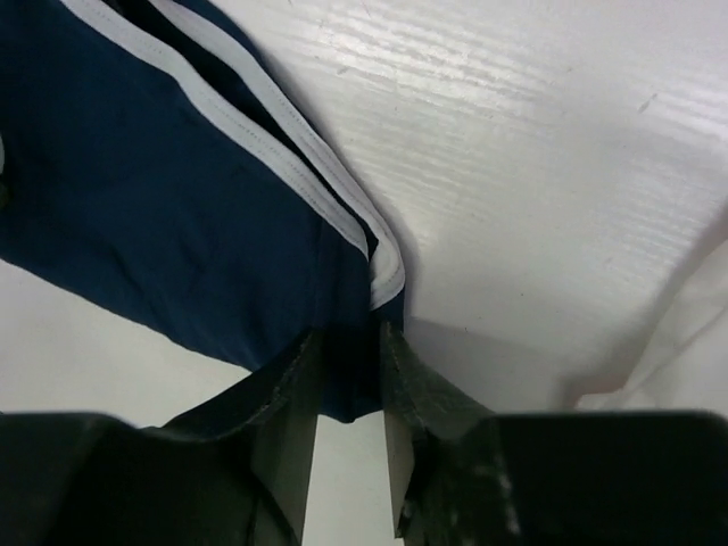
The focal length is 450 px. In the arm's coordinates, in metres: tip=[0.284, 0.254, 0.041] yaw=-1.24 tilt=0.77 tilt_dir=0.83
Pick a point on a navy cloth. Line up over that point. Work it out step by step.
Navy cloth: at (192, 205)
Spot straight below the gripper: (355, 330)
Error right in the image ≈ -0.068 m
Error up in the image ≈ 0.041 m
Image right, in the arm's axes = (cos(yaw), sin(yaw)) = (cos(-1.24), sin(-1.24)) = (0.325, -0.946)
Image up, in the arm's axes = (-sin(yaw), cos(yaw)) = (0.946, 0.325)
Move = error right × image right + error up × image up = -0.068 × (0.325, -0.946) + 0.041 × (0.946, 0.325) = (0.017, 0.078) m
Target = tip + move = (0.284, 0.254) + (0.017, 0.078) = (0.301, 0.332) m
Length of the move = √(0.017² + 0.078²) = 0.080 m
Lined up before moving (within 0.02 m)? 0.080 ≥ 0.02, so no
